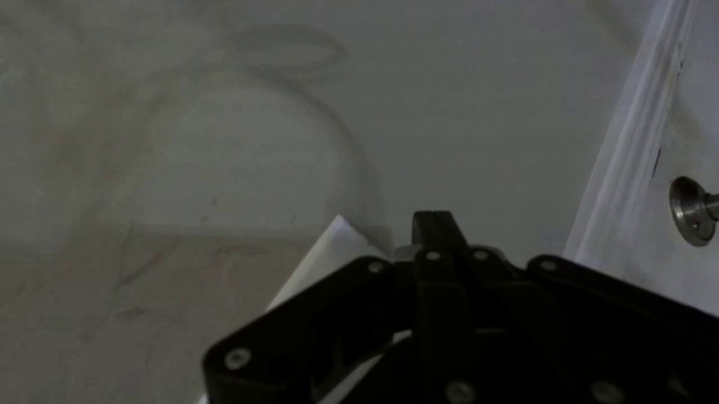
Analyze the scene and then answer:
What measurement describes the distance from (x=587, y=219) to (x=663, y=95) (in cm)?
20.5

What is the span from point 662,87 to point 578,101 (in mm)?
149

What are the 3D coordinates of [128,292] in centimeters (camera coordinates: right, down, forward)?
(-9.6, 3.6, 17.0)

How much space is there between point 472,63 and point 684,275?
29.0cm

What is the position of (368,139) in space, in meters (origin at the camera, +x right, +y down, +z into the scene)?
(0.004, -0.037, 0.239)

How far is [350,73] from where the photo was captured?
24.2 centimetres

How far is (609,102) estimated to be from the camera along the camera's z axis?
0.37 m

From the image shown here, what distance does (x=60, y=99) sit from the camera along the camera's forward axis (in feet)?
0.56

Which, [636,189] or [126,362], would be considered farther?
[636,189]

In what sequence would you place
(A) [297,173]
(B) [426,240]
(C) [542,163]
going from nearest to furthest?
(B) [426,240] → (A) [297,173] → (C) [542,163]

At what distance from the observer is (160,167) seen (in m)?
0.18

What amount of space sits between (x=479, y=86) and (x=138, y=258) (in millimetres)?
240

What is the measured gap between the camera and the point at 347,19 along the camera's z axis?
0.820 ft

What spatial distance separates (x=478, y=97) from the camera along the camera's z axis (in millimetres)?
291

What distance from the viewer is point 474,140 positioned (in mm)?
280

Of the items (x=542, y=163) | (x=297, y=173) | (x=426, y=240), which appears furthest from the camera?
(x=542, y=163)

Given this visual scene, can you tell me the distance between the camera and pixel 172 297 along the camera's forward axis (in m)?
0.18

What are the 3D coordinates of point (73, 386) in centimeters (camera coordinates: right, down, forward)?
(-10.9, 6.9, 15.6)

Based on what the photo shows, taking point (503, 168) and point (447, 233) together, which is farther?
point (503, 168)

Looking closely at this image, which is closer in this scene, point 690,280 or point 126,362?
point 126,362

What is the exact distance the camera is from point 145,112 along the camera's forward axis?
185 millimetres

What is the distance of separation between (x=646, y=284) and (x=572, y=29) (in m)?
0.23

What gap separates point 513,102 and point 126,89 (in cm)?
25.2
